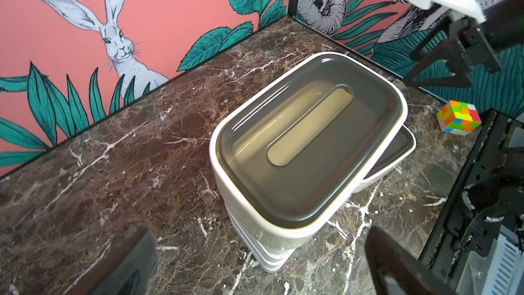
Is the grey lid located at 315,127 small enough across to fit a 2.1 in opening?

no

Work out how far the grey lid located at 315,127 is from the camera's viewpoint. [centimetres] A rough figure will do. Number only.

21

